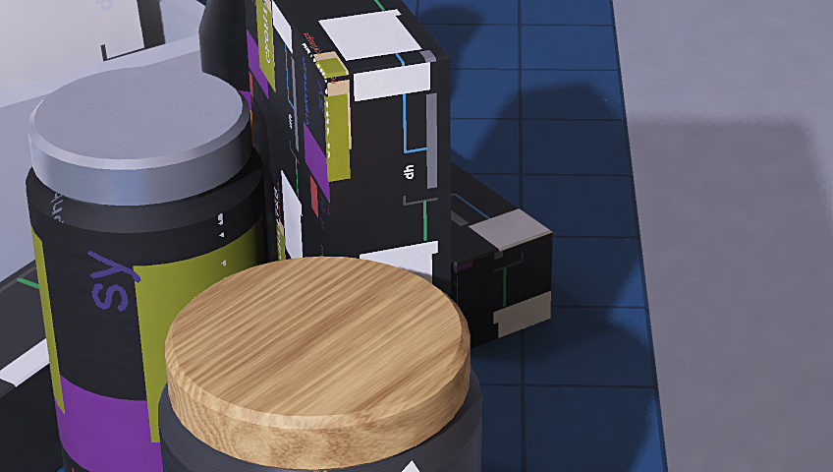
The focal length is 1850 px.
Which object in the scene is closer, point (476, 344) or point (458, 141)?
point (476, 344)

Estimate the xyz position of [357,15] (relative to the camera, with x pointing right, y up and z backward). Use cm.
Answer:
(-1.6, 5.8, -48.3)

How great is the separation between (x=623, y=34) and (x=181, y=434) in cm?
219.2

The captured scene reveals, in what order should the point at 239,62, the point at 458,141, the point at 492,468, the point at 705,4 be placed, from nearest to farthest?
1. the point at 492,468
2. the point at 239,62
3. the point at 458,141
4. the point at 705,4

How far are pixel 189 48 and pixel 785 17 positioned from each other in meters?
2.002

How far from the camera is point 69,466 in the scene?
1.840ft

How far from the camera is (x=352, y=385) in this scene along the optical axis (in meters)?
0.415

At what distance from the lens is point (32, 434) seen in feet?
1.960

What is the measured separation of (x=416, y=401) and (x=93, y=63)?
36.2cm

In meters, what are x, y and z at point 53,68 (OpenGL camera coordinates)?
(-0.142, 0.066, -0.724)

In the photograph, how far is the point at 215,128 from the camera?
509mm

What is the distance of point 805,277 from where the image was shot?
6.615 ft

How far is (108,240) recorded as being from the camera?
0.502 meters

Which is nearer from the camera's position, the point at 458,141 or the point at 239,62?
the point at 239,62

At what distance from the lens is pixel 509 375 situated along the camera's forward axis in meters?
0.659

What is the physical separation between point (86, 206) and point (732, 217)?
1688 mm

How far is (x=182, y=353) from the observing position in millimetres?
427
